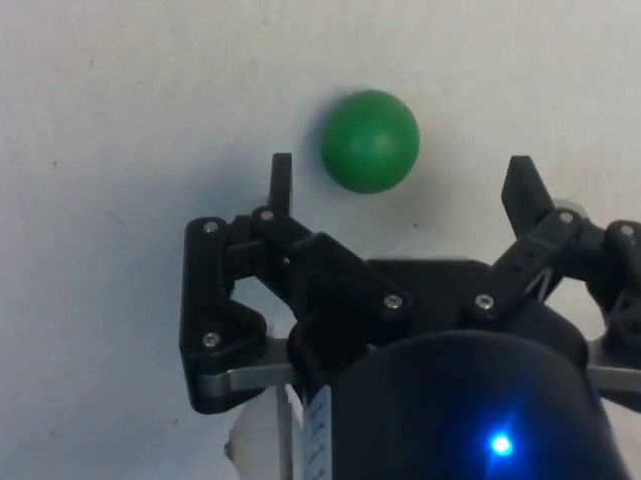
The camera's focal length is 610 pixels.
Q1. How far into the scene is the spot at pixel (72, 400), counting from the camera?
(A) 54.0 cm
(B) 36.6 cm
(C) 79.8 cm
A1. (B)

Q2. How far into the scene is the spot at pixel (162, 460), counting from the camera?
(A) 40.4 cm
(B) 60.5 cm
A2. (A)

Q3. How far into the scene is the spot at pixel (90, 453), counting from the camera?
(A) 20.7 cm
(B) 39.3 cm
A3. (B)

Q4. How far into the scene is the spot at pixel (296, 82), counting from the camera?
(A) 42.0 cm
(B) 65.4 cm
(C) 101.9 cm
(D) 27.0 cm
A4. (D)

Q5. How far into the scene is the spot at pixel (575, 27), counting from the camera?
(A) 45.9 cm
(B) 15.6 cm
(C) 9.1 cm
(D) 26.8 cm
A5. (D)

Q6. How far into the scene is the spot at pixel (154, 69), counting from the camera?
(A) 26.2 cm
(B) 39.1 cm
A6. (A)

